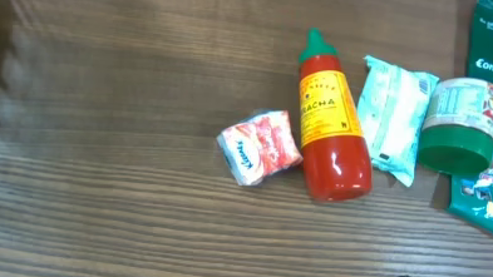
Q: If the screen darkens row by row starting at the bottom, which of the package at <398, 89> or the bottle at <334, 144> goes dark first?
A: The bottle.
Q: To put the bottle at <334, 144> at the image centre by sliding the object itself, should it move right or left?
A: Left.
